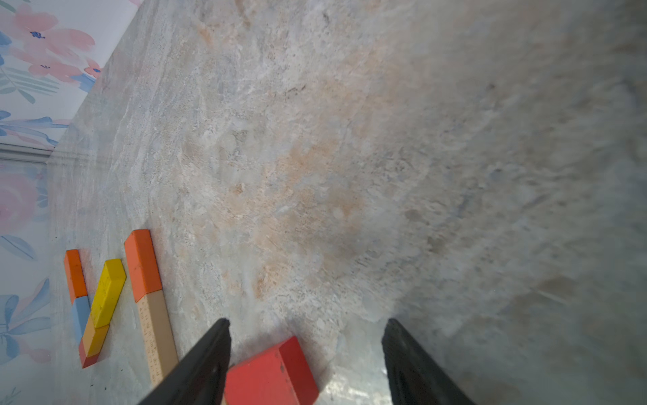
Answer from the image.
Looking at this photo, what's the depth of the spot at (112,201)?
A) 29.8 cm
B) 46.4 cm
A
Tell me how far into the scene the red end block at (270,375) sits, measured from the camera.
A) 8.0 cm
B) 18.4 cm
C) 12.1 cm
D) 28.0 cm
C
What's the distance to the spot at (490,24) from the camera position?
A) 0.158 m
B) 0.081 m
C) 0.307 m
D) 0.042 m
B
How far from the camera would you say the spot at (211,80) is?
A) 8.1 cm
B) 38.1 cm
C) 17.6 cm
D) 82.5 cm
C
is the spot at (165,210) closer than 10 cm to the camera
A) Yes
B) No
B
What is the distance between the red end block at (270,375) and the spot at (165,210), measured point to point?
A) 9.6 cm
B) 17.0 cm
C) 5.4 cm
B
